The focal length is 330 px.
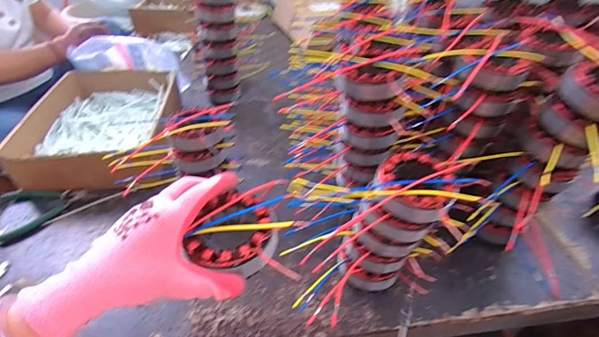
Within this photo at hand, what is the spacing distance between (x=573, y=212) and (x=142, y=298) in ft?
2.252

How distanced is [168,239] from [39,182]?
1.555 ft

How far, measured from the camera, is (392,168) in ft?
1.259

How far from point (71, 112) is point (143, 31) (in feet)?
1.913

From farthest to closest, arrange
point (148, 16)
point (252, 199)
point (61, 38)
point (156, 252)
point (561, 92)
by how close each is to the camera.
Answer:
1. point (148, 16)
2. point (61, 38)
3. point (561, 92)
4. point (252, 199)
5. point (156, 252)

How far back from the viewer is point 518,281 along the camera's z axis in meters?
0.487

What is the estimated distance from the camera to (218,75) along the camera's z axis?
31.64 inches

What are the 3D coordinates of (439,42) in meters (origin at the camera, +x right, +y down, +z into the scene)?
(0.213, -0.191, 0.504)

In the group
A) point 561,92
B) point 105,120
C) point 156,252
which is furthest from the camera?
point 105,120

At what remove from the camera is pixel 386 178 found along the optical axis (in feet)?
1.216

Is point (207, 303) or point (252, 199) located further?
point (207, 303)

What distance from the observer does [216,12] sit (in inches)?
28.37

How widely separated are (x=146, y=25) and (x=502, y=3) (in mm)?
1093

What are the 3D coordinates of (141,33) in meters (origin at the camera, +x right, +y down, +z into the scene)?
(-0.557, -0.475, 1.169)

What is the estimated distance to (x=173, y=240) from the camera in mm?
272

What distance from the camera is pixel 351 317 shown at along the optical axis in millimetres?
441

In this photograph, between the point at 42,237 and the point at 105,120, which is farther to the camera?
the point at 105,120

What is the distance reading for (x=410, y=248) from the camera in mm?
407

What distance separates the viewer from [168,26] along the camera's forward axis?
1216 mm

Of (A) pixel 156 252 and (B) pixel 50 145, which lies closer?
(A) pixel 156 252

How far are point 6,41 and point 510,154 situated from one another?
1176 millimetres

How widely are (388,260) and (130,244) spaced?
30.7cm

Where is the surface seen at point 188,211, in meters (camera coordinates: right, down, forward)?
(-0.095, 0.037, 0.285)
